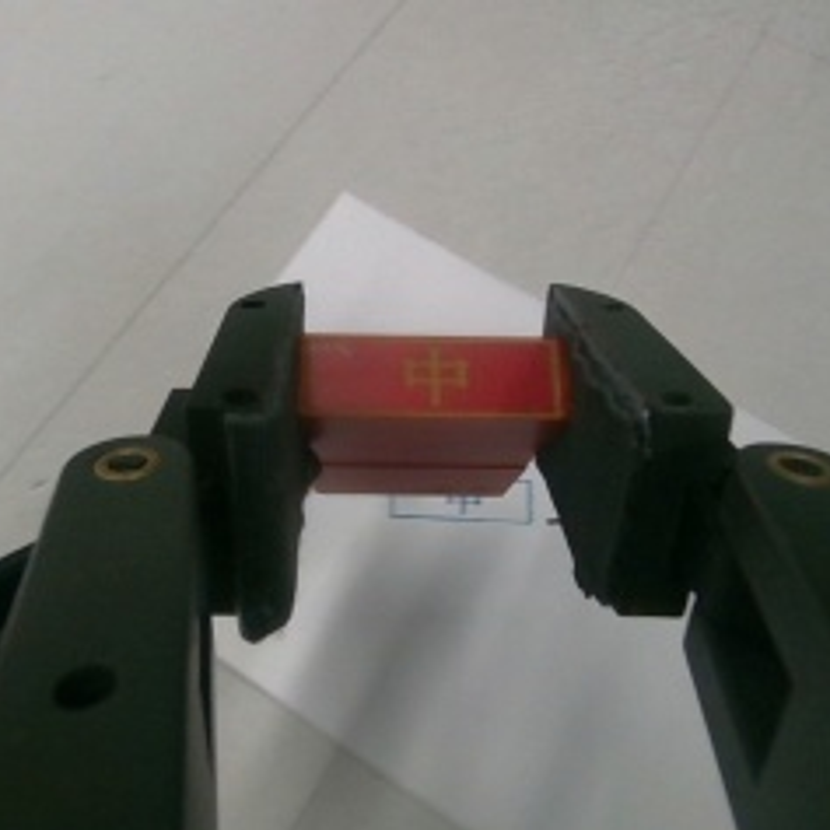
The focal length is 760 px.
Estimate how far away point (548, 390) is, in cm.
9.2
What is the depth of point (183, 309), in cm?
17.9
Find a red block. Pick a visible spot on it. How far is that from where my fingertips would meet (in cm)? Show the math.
Where the fingertips would meet: at (404, 387), depth ≈ 10.8 cm
Red block: at (429, 411), depth ≈ 8.4 cm
Forward = object depth − fingertip depth = 8.4 − 10.8 = -2.4 cm
Right of the fingertips ≈ 0.2 cm
Down from the fingertips ≈ 0.4 cm
Distance = √(forward² + right² + down²) = √((-2.4)² + 0.2² + 0.4²) = 2.4 cm
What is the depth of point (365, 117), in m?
0.200
